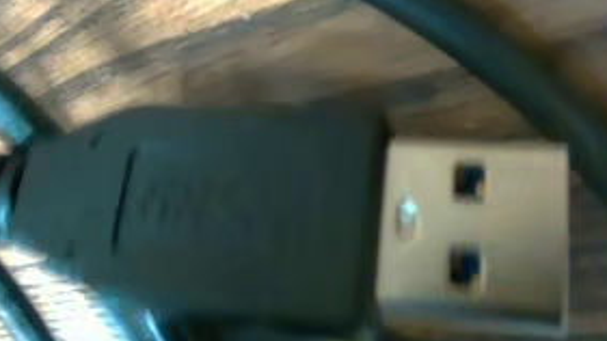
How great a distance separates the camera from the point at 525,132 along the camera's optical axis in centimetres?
5.9

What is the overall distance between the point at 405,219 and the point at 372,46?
0.050ft

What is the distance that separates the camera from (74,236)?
0.239ft

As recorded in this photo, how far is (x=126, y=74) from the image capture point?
0.079 metres

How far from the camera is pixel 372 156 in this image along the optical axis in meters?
0.062

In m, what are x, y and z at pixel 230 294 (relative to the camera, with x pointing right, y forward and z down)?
(-0.007, 0.065, 0.011)

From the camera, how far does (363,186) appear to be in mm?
62

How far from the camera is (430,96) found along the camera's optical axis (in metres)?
0.062

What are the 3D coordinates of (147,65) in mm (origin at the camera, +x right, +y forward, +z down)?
(-17, 76, -12)

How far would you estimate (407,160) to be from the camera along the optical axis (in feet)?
0.201

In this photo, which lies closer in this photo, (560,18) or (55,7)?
(560,18)

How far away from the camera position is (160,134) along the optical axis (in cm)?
7.1

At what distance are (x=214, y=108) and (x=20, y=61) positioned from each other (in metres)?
0.034

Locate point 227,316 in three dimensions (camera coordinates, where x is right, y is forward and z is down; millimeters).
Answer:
(-7, 65, 13)

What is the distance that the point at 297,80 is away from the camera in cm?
6.8

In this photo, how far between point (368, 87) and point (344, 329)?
0.022 m

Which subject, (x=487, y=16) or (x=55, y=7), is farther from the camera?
(x=55, y=7)

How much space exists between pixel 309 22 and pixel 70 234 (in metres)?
0.034
